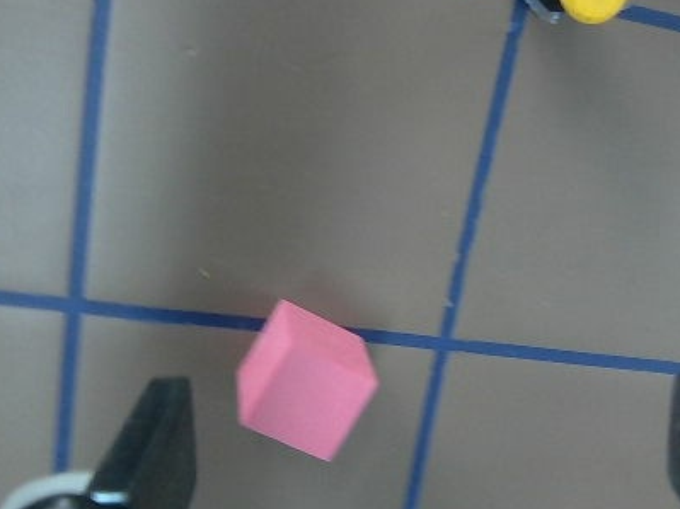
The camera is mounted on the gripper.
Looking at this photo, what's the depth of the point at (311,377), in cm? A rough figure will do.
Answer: 47
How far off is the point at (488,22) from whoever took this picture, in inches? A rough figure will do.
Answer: 18
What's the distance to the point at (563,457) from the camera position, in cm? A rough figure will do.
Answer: 59
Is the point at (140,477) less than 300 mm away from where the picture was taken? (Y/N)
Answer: Y
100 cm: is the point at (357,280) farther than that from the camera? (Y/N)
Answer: N
